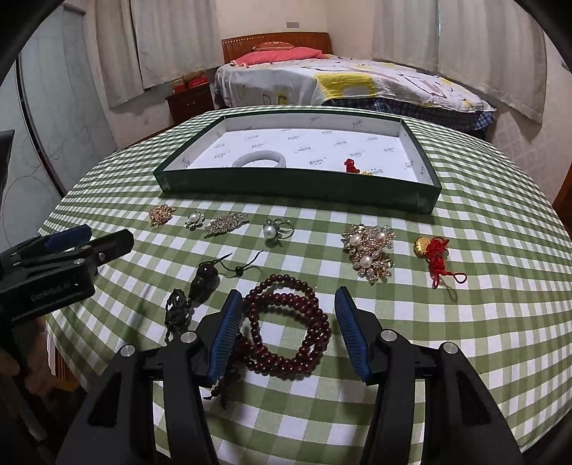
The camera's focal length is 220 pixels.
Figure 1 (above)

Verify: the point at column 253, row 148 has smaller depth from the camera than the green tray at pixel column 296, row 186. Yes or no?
no
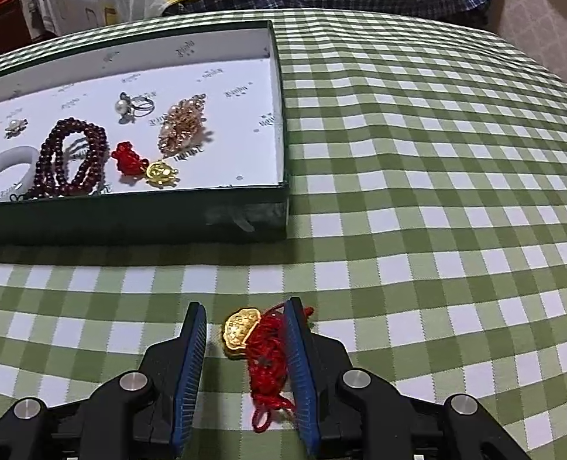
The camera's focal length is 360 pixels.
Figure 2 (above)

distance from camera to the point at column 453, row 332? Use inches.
It's 5.3 inches away.
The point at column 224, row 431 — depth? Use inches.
About 4.4 inches from the camera.
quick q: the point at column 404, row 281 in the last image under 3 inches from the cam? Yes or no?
no
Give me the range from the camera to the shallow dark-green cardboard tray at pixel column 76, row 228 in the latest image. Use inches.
Estimated at 5.9 inches.
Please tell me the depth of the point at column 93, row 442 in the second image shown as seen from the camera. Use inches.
Maybe 2.0 inches.
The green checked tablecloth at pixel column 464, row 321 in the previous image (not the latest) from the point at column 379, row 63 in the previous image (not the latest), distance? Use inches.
It's about 82.6 inches.
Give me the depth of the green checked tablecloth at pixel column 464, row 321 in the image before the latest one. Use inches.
The depth is 4.5 inches.
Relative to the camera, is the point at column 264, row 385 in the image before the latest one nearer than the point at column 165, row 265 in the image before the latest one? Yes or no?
yes
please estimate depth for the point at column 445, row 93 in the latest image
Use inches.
It's roughly 10.3 inches from the lens.
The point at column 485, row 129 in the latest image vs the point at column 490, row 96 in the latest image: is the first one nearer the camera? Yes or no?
yes
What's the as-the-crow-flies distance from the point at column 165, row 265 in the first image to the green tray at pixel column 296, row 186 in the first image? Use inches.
5.7 inches or so.
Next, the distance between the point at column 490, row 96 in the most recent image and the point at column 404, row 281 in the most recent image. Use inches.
Close to 8.8 inches.
